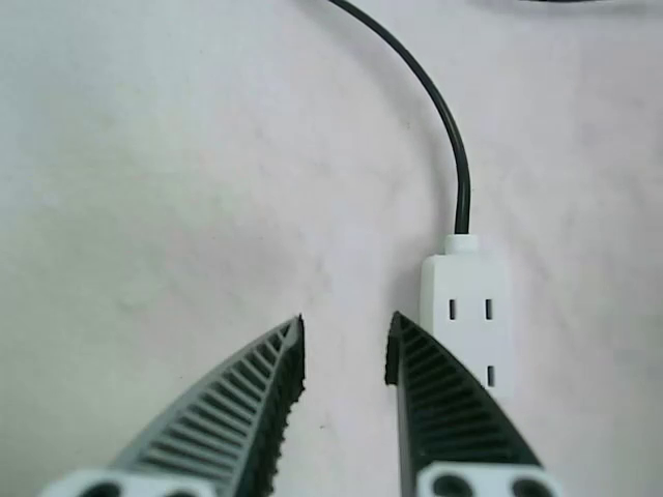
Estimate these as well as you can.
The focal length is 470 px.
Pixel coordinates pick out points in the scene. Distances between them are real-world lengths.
- I want to know how far pixel (232, 260) is from pixel (492, 282). Roughly is fine.
- 10 centimeters
- Camera distance of the outlet socket at pixel (466, 300)? Roughly is fine.
- 16 centimeters
- Depth ordering question: pixel (492, 282) in front of pixel (232, 260) relative to the camera? Yes or no?
- Yes
- Find the depth of pixel (55, 207). Roughly is fine.
- 19 centimeters
- Depth to pixel (260, 65), please. Roughly is fine.
- 18 centimeters
- Pick the farther one: pixel (17, 196) or pixel (482, 338).
- Pixel (17, 196)
- Camera-to-pixel (144, 333) range? Roughly is fine.
- 18 centimeters
